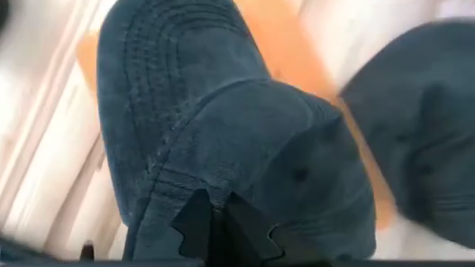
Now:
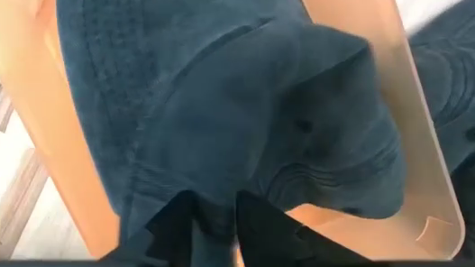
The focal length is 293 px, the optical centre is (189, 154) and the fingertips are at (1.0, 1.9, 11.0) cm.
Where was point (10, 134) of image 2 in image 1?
[104, 171]
